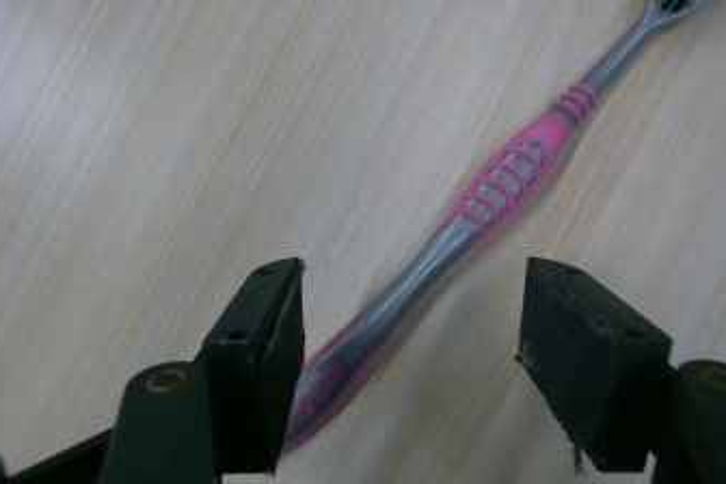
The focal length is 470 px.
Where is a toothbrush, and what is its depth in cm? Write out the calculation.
Location: (504, 184)
Edges: (462, 195), (496, 225)
Size in the image = sqrt((496 - 462)^2 + (225 - 195)^2) = 45 px
Real size ≈ 1.2 cm
Depth = focal length * real size / size in the image = 470 * 1.2 / 45 = 12.5 cm
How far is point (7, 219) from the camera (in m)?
0.162
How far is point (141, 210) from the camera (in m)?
0.150
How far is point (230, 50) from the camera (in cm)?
15.1
